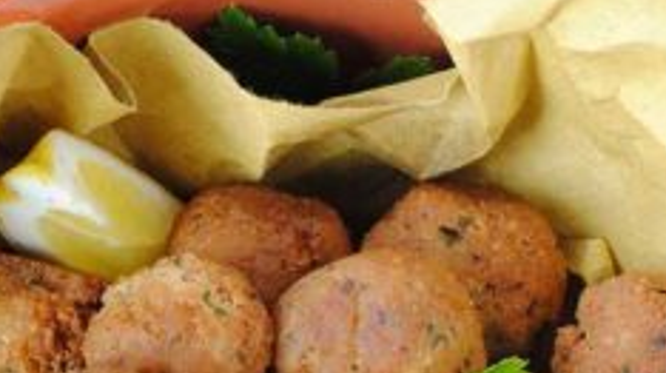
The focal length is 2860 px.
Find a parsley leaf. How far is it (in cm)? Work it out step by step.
Pixel: (294, 61)
Opposite edges: (203, 41), (431, 72)
Span in pixels = √((431 - 203)² + (72 - 41)²) = 230 px
Real span ≈ 4.5 cm
Distance from the camera = focal length · real span / span in pixels = 2860 · 4.5 / 230 = 56.0 cm
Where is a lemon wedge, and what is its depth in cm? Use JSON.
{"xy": [81, 206], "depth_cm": 54.8}
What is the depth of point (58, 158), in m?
0.547
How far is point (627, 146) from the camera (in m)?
0.546
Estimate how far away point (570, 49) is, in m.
0.531
